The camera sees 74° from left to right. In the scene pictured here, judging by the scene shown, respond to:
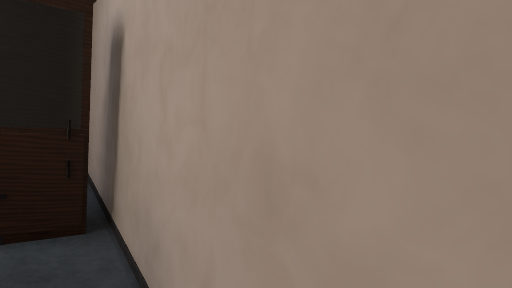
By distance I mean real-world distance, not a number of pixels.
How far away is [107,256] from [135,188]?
75.6 centimetres

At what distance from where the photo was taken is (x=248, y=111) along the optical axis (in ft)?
4.674

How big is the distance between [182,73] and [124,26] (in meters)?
1.671

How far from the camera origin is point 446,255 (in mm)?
747

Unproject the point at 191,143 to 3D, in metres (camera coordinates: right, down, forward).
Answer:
(-0.365, -0.003, 1.926)

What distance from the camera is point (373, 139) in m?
0.906

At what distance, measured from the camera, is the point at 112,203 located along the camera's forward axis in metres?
3.753

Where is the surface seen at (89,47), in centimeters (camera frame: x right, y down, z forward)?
(-156.8, -90.9, 320.6)

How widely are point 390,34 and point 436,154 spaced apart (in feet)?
1.063

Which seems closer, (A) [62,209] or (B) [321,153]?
(B) [321,153]

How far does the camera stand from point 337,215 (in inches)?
39.82

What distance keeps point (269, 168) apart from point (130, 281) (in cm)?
211.9

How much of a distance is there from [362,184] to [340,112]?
219mm

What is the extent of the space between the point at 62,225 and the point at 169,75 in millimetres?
2156

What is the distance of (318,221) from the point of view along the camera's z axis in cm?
107.8

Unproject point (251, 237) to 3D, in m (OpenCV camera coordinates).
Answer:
(-0.019, 0.385, 1.403)

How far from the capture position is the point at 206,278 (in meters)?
1.757

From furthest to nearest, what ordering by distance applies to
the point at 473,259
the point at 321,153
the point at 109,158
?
the point at 109,158 > the point at 321,153 > the point at 473,259

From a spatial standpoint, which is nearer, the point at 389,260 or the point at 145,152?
the point at 389,260

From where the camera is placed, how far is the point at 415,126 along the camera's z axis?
0.808 m

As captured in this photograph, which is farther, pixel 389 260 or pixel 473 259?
pixel 389 260

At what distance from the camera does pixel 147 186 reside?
264.1 cm

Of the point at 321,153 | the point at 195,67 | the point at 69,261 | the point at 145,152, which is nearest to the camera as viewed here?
the point at 321,153
